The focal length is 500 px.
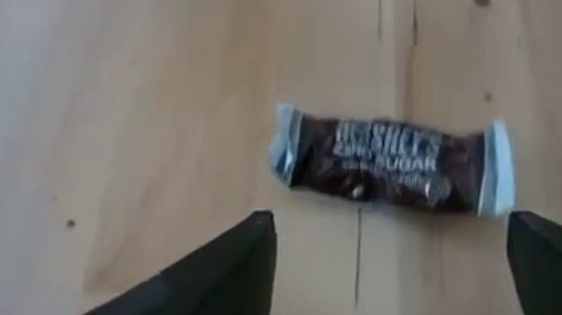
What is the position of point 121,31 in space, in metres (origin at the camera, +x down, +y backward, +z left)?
(-0.045, -0.185, 0.056)

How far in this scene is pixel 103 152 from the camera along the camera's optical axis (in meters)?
0.166

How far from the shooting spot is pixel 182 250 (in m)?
0.149

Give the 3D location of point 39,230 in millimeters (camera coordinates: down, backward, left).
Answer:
(21, -158, 71)

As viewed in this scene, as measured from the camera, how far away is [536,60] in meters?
0.156

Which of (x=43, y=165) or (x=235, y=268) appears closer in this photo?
(x=235, y=268)

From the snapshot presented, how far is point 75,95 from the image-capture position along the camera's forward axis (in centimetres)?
17.6

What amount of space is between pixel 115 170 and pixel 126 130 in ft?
0.046

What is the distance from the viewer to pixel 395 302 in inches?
5.24

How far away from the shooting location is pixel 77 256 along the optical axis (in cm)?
15.3

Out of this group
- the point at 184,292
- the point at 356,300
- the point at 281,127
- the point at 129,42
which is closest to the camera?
the point at 184,292

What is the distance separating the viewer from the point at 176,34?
181 mm

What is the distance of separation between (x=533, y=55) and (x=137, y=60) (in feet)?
0.447

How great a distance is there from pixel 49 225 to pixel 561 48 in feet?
0.568

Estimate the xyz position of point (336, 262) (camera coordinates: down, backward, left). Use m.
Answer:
(0.030, -0.140, -0.016)

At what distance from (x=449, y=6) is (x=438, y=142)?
0.061 m

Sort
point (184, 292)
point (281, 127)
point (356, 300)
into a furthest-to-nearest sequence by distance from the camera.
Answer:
point (281, 127), point (356, 300), point (184, 292)

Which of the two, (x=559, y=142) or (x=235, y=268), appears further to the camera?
(x=559, y=142)

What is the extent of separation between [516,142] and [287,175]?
0.072 m

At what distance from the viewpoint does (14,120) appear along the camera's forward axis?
17.5 cm

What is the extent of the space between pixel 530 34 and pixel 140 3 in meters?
0.141

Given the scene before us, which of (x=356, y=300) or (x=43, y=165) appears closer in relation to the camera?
(x=356, y=300)

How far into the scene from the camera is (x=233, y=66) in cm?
17.2
